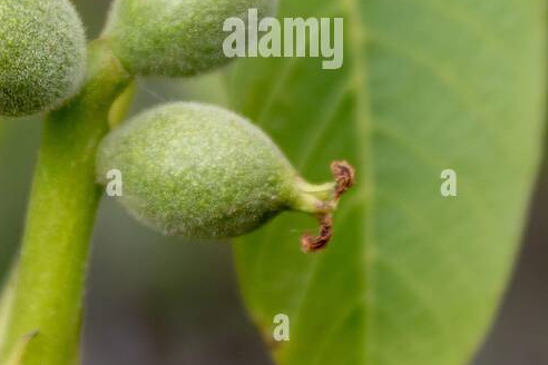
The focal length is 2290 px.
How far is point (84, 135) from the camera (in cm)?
21.8
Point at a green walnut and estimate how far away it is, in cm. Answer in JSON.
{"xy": [212, 175], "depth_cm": 20.7}
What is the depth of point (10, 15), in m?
0.207
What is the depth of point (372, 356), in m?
0.257
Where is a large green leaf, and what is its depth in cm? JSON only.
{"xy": [392, 74], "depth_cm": 26.3}
